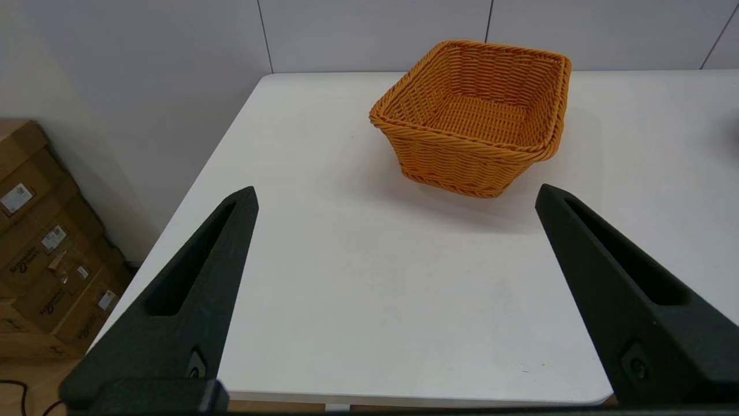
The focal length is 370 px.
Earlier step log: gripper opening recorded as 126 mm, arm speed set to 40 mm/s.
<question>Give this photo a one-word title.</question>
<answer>Basket</answer>
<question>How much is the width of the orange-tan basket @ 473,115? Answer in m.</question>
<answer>0.200 m.</answer>
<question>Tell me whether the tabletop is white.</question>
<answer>Yes, it's white.</answer>
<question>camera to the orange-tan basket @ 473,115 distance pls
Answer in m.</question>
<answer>0.557 m.</answer>
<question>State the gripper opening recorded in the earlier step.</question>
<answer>126 mm</answer>
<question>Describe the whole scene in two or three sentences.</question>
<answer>An empty orange-tan woven basket sits on a plain white table, with two dark gripper fingers reaching in from the lower edges of the view. Light grey panels stand behind the table. Brown cardboard boxes with white labels are stacked on the left.</answer>
